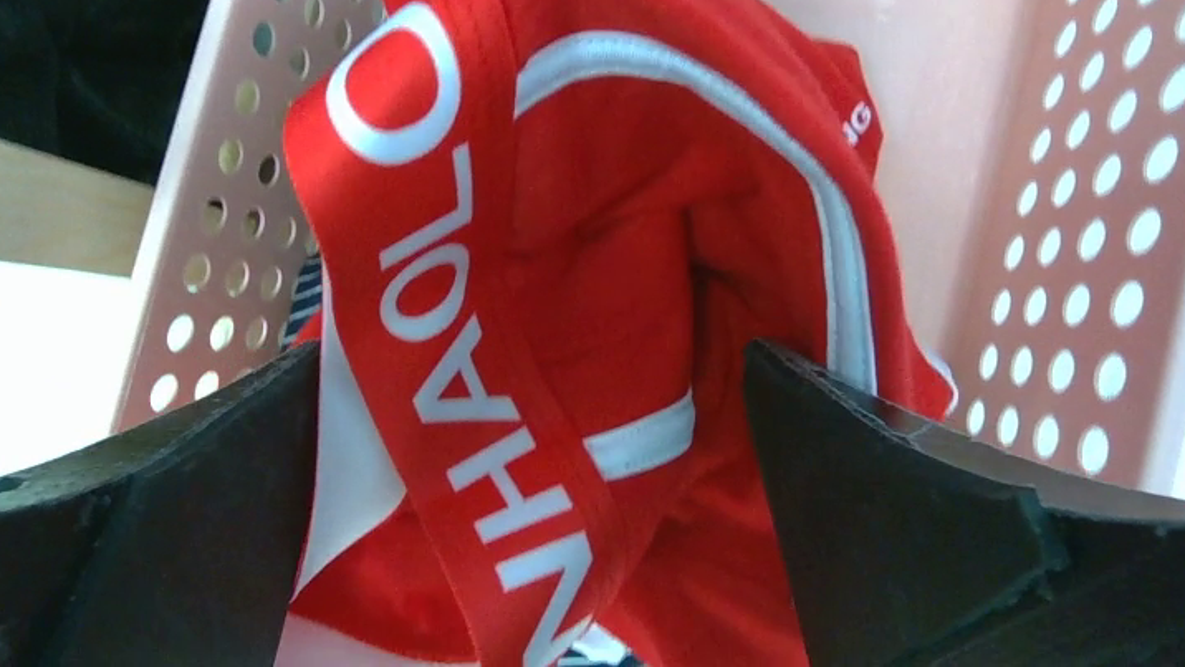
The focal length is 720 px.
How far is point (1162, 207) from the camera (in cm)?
13.8
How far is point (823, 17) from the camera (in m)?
0.221
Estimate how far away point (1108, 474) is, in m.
0.134
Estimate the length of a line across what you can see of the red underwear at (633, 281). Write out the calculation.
Actual size ≈ 9.2 cm
Edges: (324, 277), (902, 286)
Size in pixels = √((902 − 324)² + (286 − 277)²) = 578 px
